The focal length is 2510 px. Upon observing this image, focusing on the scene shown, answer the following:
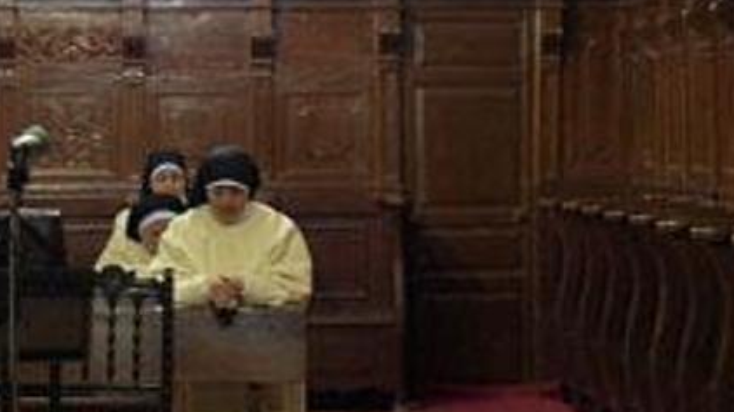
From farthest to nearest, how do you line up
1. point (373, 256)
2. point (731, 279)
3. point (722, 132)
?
1. point (373, 256)
2. point (722, 132)
3. point (731, 279)

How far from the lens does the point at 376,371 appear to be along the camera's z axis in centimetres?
1369

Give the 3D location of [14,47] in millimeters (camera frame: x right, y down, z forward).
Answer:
(-1965, -883, 13974)

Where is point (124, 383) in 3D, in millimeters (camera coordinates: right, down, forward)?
(-965, 706, 9975)

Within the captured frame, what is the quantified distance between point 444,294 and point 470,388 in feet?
1.83

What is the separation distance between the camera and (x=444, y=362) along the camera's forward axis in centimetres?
1444

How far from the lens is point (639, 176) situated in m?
13.8

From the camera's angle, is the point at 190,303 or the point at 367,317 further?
the point at 367,317

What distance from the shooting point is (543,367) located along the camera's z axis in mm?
14378

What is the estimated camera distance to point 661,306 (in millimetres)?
10797

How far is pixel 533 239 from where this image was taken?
14.4 m

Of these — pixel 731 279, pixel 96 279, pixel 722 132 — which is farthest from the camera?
pixel 722 132

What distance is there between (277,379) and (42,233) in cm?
167

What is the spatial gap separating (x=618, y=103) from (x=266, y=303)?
4351 millimetres

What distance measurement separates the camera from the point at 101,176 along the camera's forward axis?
45.9ft

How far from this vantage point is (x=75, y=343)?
741cm

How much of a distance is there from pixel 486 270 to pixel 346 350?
1134 mm

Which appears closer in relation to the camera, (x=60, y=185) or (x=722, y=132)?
(x=722, y=132)

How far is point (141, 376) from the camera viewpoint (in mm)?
9993

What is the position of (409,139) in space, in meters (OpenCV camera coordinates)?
(0.24, -0.38, 14.29)

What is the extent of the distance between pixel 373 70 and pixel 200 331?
168 inches

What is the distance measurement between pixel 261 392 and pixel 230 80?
3.77 meters
